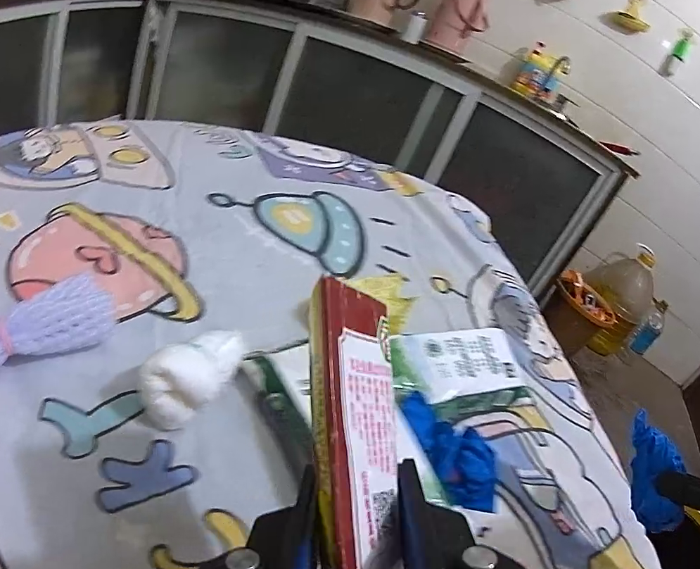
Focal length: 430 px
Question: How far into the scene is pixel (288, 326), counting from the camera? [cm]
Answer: 32.3cm

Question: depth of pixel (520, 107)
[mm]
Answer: 1129mm

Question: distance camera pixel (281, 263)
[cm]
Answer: 38.5cm

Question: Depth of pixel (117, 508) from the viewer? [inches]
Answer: 6.8in

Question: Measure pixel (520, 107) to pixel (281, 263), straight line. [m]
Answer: 1.060m

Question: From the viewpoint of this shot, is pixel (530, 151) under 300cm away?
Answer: yes

